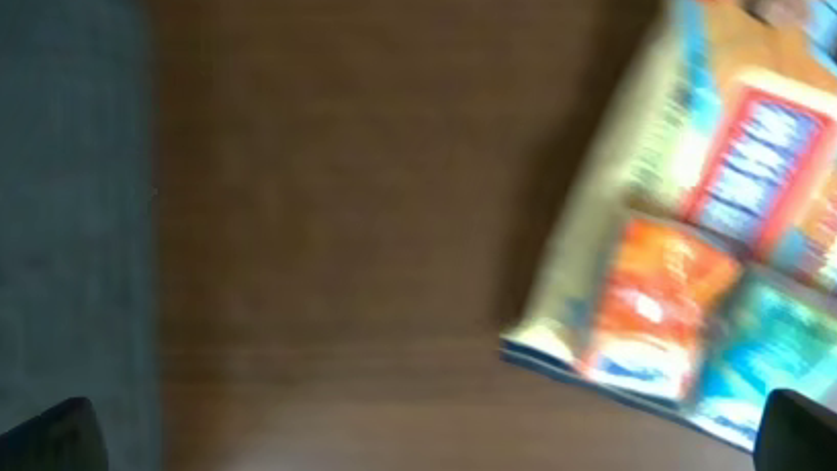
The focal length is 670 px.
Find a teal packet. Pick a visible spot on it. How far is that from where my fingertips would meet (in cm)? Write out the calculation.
Where the fingertips would meet: pixel (428, 431), depth: about 9.5 cm
Teal packet: pixel (790, 345), depth: about 26.9 cm
Ahead = object depth - fingertip depth = 26.9 - 9.5 = 17.4 cm
Right of the fingertips: about 14.6 cm
Down from the fingertips: about 2.7 cm
Total distance = sqrt(ahead^2 + right^2 + down^2) = sqrt(17.4^2 + 14.6^2 + 2.7^2) = 22.9 cm
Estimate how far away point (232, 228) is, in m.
0.345
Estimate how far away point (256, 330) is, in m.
0.352
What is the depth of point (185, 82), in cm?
33.5
